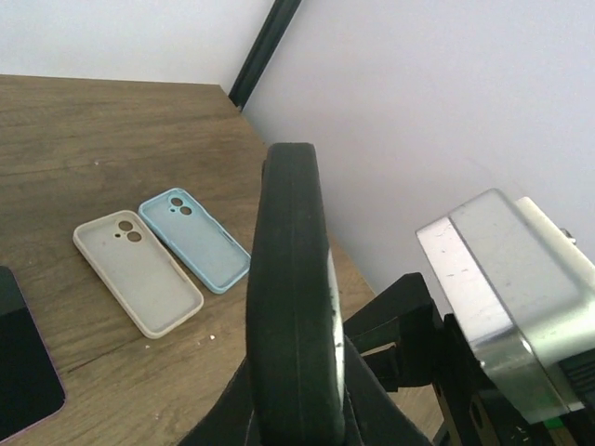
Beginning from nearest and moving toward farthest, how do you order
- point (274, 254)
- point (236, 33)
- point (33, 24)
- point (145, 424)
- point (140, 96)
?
point (274, 254) < point (145, 424) < point (33, 24) < point (140, 96) < point (236, 33)

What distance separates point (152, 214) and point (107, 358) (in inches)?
7.29

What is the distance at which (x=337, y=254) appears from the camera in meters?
0.610

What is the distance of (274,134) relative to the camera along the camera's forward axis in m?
0.752

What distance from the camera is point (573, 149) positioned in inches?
17.26

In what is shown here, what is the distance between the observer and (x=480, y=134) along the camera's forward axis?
1.650 ft

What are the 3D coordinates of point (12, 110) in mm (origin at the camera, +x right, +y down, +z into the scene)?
(-359, -145, 448)

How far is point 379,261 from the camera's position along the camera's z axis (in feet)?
2.141

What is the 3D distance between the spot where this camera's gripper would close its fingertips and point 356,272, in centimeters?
52.2

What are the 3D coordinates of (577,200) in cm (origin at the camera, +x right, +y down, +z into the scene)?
(34.4, -3.2, 44.7)

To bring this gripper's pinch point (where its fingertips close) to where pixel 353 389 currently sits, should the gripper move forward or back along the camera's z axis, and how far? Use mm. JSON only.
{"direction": "back", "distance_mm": 30}

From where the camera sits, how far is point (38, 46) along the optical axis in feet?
1.556

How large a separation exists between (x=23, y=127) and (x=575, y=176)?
0.680m

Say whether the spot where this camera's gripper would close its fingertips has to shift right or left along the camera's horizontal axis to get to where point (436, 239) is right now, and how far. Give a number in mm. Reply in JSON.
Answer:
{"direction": "right", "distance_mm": 43}

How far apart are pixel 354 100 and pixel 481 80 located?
20.1 cm

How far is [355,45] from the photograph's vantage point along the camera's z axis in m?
0.594

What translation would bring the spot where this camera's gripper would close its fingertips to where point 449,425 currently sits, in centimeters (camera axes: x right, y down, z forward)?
(6.5, 5.4, 6.5)

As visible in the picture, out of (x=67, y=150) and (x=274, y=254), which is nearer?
(x=274, y=254)

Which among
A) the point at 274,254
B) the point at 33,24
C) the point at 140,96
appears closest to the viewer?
the point at 274,254

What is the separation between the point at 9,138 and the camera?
0.423 metres

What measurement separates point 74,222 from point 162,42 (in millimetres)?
338

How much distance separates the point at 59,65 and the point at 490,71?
594 millimetres

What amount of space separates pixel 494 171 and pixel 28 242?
1.869 feet

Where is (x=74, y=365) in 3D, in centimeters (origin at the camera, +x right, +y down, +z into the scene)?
(-20.5, 12.6, 32.6)

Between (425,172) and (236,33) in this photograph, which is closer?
(425,172)

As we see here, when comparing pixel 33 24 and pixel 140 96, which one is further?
pixel 140 96

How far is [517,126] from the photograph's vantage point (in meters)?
0.472
